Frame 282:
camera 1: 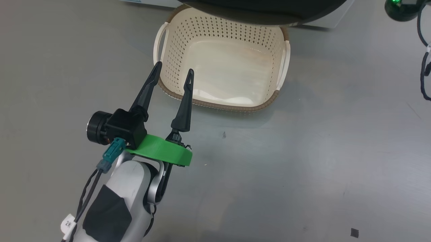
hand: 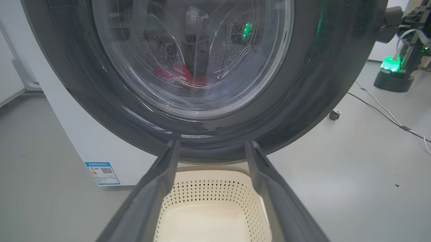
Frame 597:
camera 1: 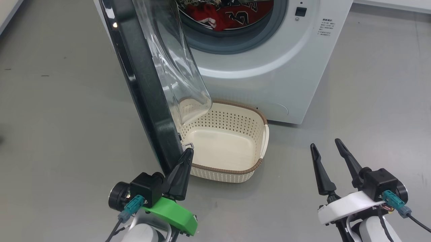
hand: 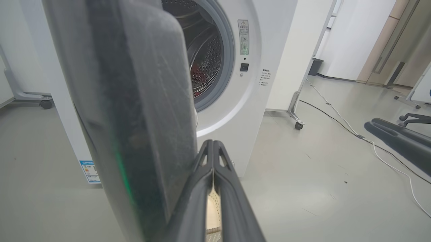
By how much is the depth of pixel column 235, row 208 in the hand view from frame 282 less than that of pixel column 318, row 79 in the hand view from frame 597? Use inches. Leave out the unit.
90.1
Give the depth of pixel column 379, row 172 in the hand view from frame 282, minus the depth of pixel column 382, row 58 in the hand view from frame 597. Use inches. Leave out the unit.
-85.1
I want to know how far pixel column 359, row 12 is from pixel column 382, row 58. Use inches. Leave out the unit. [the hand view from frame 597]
45.0
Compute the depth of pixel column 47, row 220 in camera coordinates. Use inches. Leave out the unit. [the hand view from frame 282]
16.9
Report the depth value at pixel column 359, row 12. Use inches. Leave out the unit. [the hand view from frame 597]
91.3
